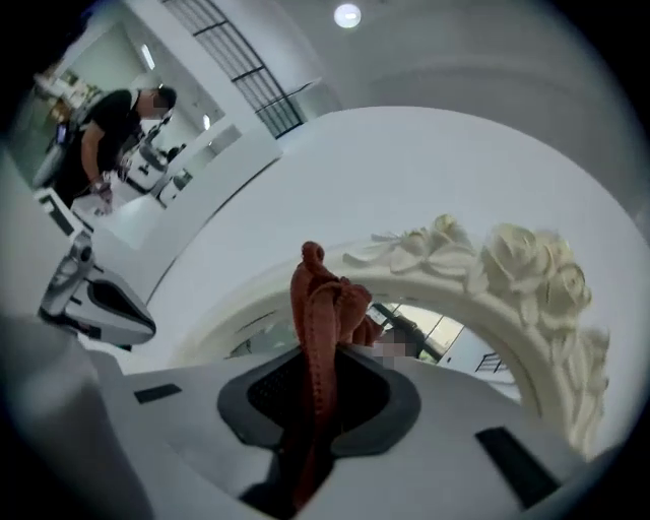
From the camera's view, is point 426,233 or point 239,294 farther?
point 239,294

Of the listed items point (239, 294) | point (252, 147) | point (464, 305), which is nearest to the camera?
point (464, 305)

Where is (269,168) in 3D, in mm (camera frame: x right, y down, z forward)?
(-334, -583, 813)

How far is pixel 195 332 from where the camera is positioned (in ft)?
0.641

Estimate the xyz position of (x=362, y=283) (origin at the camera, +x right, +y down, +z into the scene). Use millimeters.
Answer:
(34, 18, 138)

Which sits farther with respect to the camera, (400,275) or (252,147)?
(252,147)

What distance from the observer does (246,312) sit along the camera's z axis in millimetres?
184

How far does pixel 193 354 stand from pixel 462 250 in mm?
365

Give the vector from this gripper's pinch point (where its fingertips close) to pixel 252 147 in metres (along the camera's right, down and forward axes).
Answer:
(-0.432, -0.761, 0.644)

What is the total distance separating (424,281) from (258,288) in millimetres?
177

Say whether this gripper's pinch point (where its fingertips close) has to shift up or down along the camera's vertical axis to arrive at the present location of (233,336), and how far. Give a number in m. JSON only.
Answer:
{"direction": "down", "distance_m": 0.060}

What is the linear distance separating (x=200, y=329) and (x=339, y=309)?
24.0 centimetres

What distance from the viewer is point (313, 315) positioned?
83 mm

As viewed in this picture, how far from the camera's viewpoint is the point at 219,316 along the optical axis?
187 mm

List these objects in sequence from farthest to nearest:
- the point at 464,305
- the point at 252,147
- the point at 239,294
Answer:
the point at 252,147, the point at 239,294, the point at 464,305

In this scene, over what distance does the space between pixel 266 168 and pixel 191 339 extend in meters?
1.007

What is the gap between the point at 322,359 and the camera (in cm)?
7.5

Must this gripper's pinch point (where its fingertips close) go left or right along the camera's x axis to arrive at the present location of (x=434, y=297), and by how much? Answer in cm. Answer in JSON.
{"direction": "right", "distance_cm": 9.6}

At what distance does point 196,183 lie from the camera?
66.7 centimetres

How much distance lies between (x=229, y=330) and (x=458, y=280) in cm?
27.4

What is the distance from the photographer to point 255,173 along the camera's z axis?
847 millimetres

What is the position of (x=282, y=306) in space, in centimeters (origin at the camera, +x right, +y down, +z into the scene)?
(-5.3, 5.3, 18.5)

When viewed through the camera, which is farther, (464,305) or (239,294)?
(239,294)

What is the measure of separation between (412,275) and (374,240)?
0.050m

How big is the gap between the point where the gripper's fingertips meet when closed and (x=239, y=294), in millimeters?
140

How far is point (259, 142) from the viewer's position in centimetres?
75.8

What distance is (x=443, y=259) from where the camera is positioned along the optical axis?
99 mm
